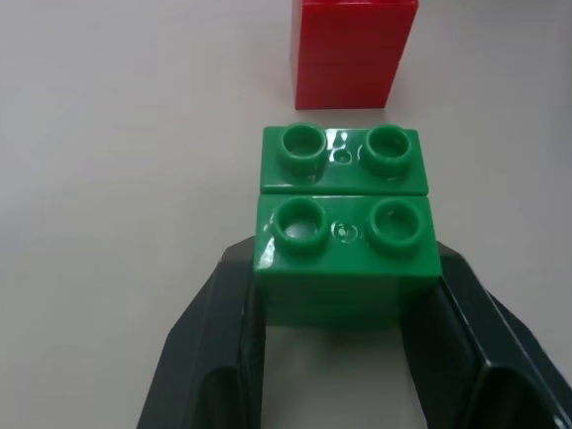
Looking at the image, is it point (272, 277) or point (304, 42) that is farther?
point (304, 42)

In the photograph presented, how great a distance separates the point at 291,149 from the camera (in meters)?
0.09

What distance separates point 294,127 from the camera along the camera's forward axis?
0.08 m

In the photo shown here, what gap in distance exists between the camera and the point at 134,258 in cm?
10.2

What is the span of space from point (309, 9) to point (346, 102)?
0.04 metres

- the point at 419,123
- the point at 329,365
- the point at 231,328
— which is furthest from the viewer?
the point at 419,123

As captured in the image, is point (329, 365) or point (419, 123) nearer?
point (329, 365)

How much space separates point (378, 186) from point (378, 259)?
16 millimetres

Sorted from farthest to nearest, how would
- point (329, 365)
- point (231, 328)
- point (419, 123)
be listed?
point (419, 123)
point (329, 365)
point (231, 328)

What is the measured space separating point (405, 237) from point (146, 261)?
0.07m

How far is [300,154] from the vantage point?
0.09m

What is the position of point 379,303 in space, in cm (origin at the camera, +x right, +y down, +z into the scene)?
(1.9, 1.9, 8.1)

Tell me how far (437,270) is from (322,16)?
73 mm

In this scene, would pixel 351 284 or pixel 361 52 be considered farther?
pixel 361 52

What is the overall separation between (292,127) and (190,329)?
1.76 inches

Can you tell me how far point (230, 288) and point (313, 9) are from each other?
2.95 inches

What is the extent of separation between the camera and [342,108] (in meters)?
0.13

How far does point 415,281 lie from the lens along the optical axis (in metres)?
0.07

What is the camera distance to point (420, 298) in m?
0.08

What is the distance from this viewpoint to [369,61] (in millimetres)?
114

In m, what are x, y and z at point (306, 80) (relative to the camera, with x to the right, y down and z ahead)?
(0.006, -0.041, 0.120)

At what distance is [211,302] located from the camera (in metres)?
0.07

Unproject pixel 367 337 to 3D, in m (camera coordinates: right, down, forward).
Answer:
(0.018, 0.028, 0.088)
